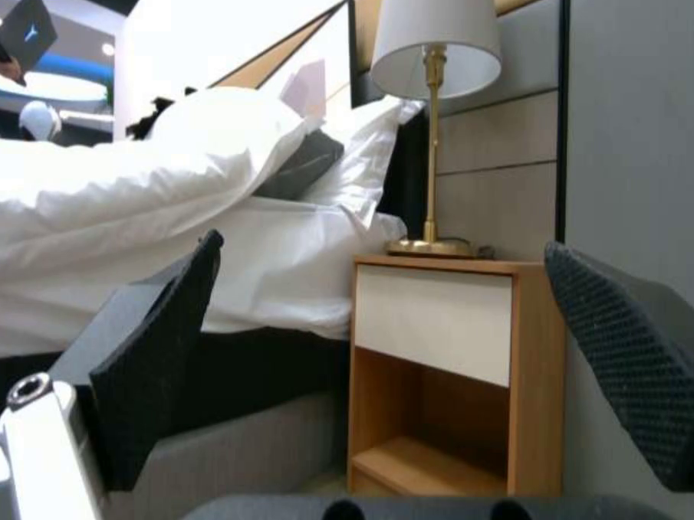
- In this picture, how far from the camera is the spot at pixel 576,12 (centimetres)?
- That's 81.9 centimetres.
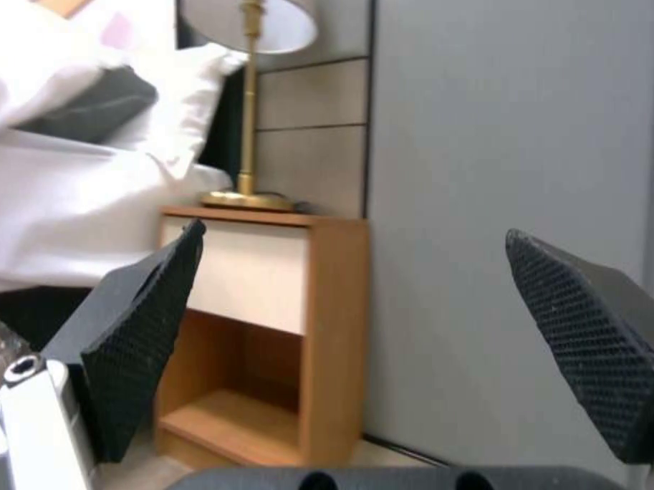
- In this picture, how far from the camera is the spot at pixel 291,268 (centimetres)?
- That's 63.8 centimetres.
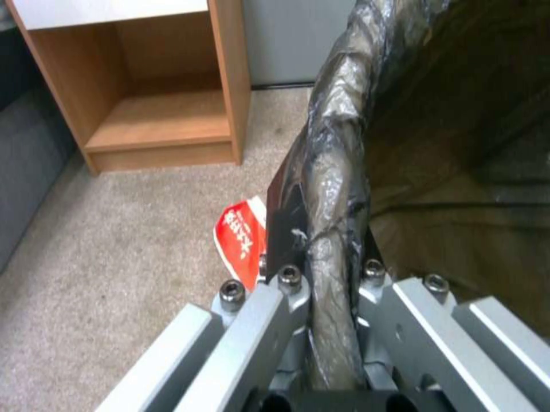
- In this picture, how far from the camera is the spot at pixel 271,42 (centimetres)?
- That's 84.0 centimetres.
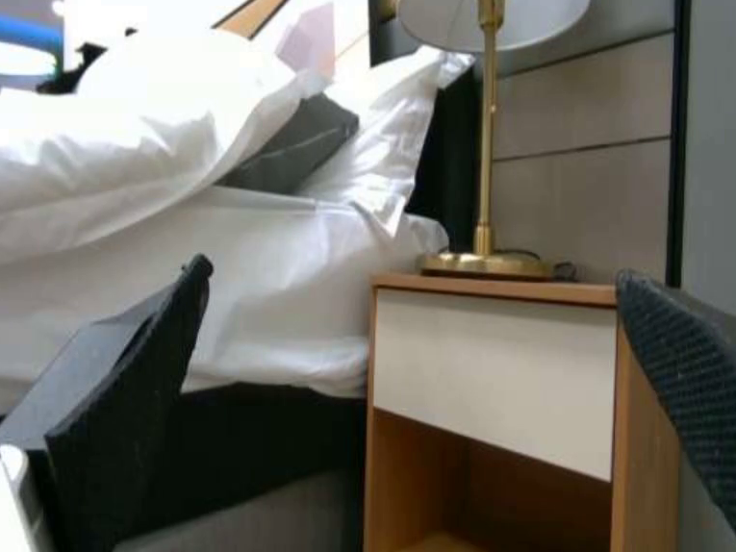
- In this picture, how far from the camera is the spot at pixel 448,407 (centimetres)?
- That's 64.6 centimetres.
